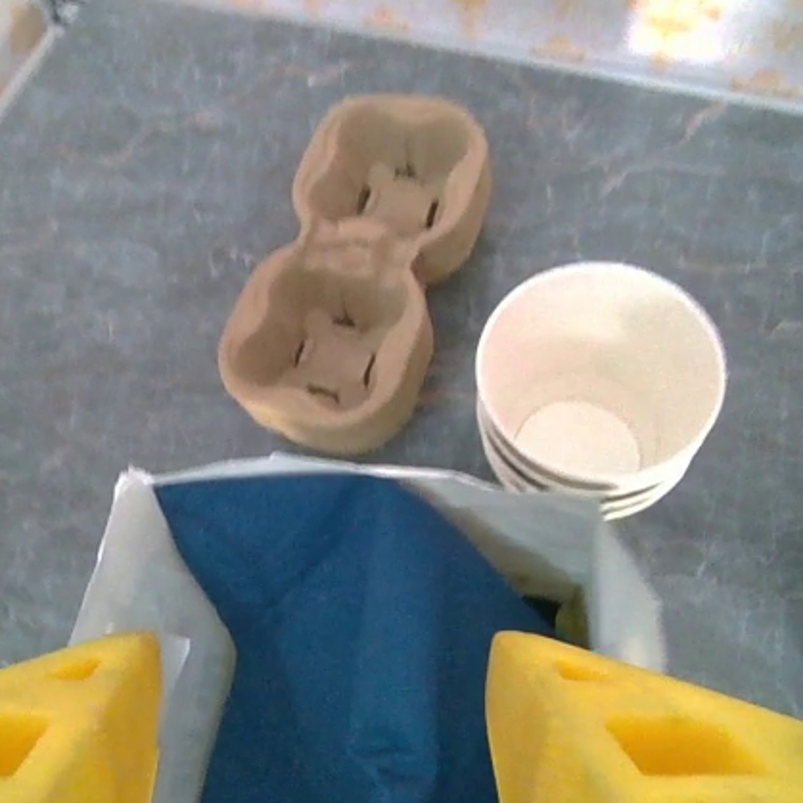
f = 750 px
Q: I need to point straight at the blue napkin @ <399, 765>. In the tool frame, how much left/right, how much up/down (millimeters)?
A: right 18, down 90
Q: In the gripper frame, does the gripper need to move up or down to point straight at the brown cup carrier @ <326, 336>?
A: down
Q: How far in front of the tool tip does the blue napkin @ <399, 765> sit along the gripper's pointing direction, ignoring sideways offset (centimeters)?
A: 5
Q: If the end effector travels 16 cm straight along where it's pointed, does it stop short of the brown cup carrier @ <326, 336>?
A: yes
